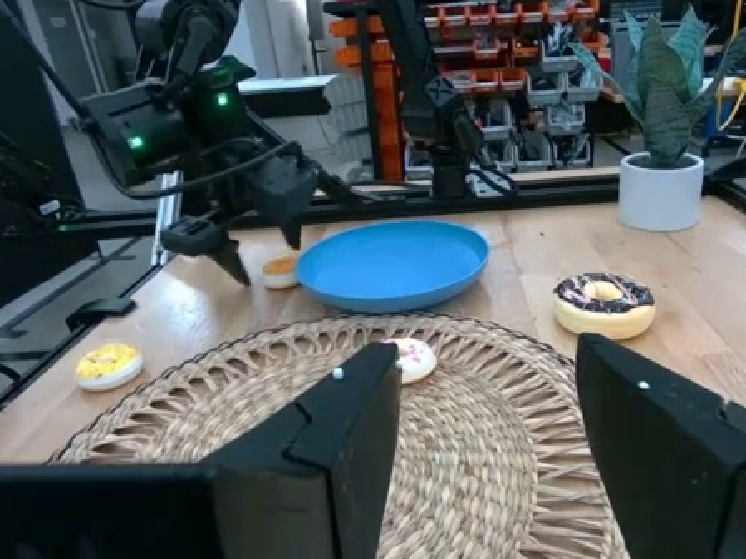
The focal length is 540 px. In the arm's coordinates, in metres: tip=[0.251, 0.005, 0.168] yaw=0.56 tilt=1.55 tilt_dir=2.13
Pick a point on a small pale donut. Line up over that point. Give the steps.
Small pale donut: at (603, 303)
Going straight down, the gripper lands: below the image
Offset right in the image ≈ 0.106 m
Offset up in the image ≈ 0.293 m
Image right, in the arm's axes = (cos(yaw), sin(yaw)) = (cos(0.56), sin(0.56)) = (0.847, 0.531)
Image up, in the arm's axes = (-sin(yaw), cos(yaw)) = (-0.531, 0.847)
Move = offset right × image right + offset up × image up = 0.106 × (0.847, 0.531) + 0.293 × (-0.531, 0.847) = (-0.066, 0.304) m
Goal = tip + move = (0.251, 0.005) + (-0.066, 0.304) = (0.185, 0.309) m
Length of the move = √((-0.066)² + 0.304²) = 0.311 m
Lined up before the move (within 0.02 m)? 0.311 ≥ 0.02, so no
